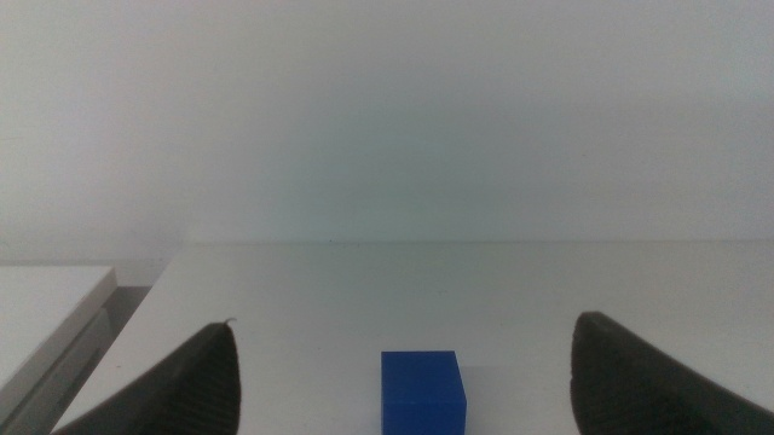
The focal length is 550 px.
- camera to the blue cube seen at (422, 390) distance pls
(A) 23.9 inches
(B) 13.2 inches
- B
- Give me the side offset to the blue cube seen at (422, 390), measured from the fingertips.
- right by 0.7 inches
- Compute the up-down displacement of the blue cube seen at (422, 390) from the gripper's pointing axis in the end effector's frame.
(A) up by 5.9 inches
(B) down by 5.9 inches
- B
